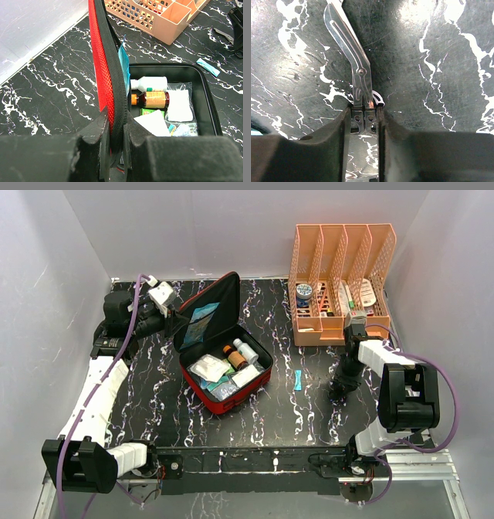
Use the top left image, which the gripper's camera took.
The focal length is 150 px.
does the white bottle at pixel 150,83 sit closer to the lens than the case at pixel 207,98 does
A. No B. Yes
A. No
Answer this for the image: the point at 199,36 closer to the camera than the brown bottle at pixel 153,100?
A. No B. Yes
A. No
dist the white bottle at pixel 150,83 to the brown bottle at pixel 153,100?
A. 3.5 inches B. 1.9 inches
B. 1.9 inches
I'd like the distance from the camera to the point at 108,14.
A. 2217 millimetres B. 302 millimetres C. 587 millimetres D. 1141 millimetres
C. 587 millimetres
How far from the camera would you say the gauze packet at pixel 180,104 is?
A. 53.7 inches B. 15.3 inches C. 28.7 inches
B. 15.3 inches
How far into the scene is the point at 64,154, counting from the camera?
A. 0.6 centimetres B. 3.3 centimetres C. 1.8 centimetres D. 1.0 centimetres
B. 3.3 centimetres
